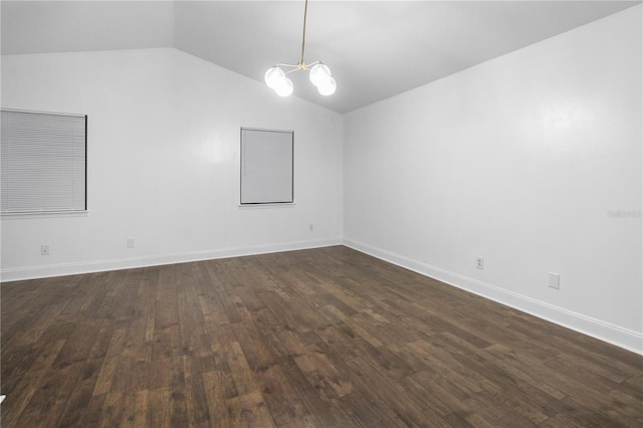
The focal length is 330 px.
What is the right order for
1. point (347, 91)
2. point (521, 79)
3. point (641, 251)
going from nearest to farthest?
1. point (641, 251)
2. point (521, 79)
3. point (347, 91)

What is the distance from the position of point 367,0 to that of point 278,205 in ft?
11.1

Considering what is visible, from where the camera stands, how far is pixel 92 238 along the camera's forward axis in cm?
427

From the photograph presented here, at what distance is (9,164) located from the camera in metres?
3.83

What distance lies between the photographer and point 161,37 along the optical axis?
420 cm

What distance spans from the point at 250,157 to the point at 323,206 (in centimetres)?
156

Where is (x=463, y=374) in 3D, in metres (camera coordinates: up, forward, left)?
(-1.00, 2.02, -0.88)

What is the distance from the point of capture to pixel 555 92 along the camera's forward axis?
2752 millimetres

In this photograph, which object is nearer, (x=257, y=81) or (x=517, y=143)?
(x=517, y=143)

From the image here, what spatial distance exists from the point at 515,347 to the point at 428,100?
2.91 meters

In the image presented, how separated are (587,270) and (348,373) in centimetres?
210

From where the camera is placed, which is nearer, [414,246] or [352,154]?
[414,246]

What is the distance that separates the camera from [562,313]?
108 inches

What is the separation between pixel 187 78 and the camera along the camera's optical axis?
4727mm

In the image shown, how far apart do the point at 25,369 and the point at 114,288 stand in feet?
5.46

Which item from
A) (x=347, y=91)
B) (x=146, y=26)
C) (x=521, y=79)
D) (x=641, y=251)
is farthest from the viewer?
(x=347, y=91)

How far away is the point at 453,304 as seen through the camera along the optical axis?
10.4 feet

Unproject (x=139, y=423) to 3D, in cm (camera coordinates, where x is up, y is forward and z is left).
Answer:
(-102, 159, 89)

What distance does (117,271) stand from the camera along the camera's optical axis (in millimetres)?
4305

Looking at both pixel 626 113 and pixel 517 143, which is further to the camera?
pixel 517 143

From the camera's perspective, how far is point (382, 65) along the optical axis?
3.88m

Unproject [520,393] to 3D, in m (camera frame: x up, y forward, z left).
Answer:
(-1.02, 1.84, -1.13)

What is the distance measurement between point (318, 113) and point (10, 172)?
4313 millimetres
